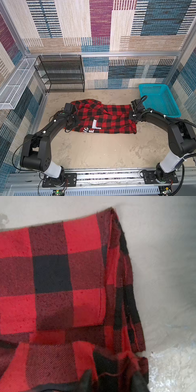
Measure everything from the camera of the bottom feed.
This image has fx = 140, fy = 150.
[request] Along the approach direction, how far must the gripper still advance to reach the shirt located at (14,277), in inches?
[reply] 3.0
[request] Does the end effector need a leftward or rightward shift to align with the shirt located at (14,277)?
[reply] left
